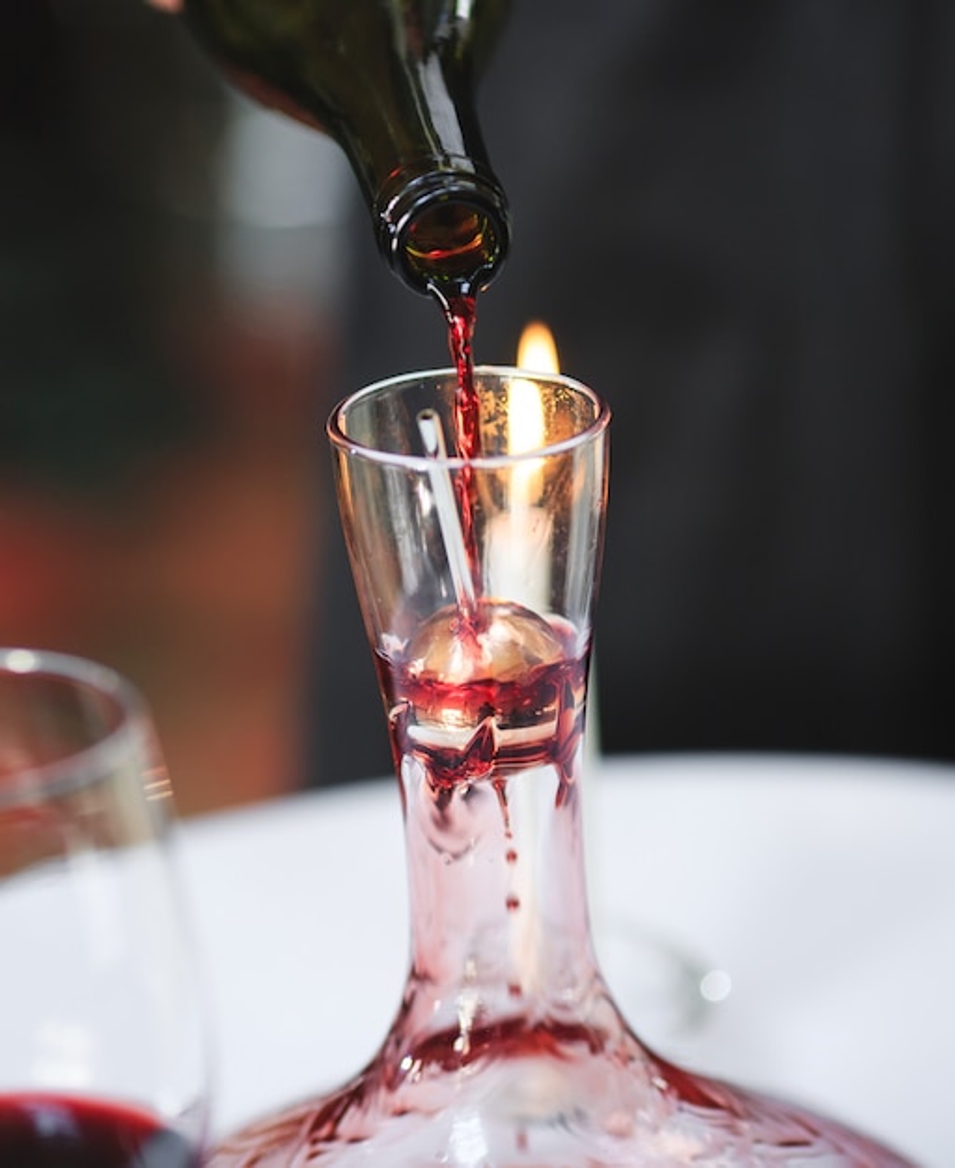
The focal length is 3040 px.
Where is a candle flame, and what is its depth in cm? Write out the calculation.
Location: (528, 392)
Edges: (525, 487), (538, 321)
Size in pixels = √((538 − 525)² + (487 − 321)²) = 167 px
Physical size ≈ 3.9 cm
Depth = focal length × physical size ÷ size in pixels = 3040 × 3.9 ÷ 167 = 71.0 cm
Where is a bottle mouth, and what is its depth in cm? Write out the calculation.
Location: (446, 232)
Edges: (381, 236), (508, 228)
Size in pixels = √((508 − 381)² + (236 − 228)²) = 127 px
Physical size ≈ 2.9 cm
Depth = focal length × physical size ÷ size in pixels = 3040 × 2.9 ÷ 127 = 69.4 cm
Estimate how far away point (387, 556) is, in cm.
68.5
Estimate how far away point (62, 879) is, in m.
0.702
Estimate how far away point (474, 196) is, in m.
0.683
